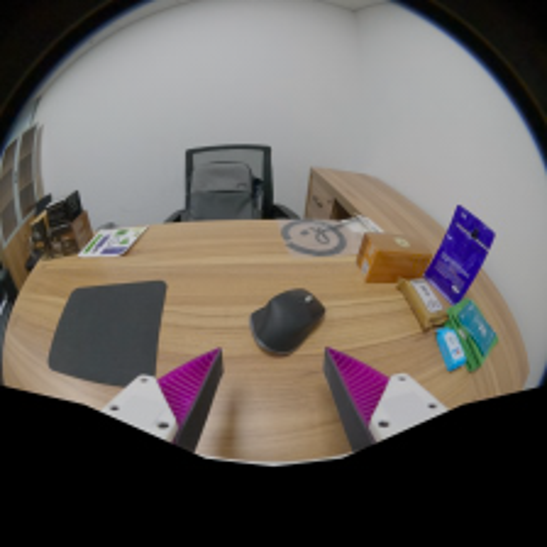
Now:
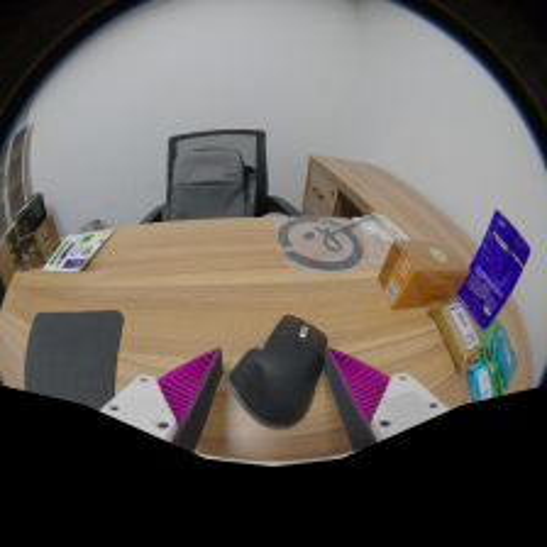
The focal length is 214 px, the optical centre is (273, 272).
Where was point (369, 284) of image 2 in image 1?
[349, 265]
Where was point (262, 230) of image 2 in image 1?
[269, 228]
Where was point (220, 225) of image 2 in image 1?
[237, 225]
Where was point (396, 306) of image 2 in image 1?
[368, 280]
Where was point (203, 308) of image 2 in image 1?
[229, 277]
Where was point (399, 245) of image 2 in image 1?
[368, 234]
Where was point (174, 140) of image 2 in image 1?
[191, 152]
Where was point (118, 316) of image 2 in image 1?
[162, 284]
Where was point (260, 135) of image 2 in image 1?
[266, 150]
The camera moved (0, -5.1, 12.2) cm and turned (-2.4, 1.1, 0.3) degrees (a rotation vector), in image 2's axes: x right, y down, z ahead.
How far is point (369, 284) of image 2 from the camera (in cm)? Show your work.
Match in image 1: (349, 265)
Lens distortion: too large to triangulate
Depth by eye ≈ 30.9 cm
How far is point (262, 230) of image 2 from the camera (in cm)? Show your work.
Match in image 1: (269, 228)
Lens distortion: small
Without the rotation = (269, 228) rotated by (2.4, -1.1, -0.3) degrees = (265, 219)
Disparity in y = 219 − 230 = -11 px
Pixels from centre = 219 − 272 = -53 px
Depth = (focal length × move down − pixels from centre × move ahead) ÷ disparity = (214 × (-5.1) − (-53) × 12.2) ÷ (-11) = (-1091.4 − (-646.6)) ÷ (-11) = -444.8 ÷ (-11) = 40.4 cm
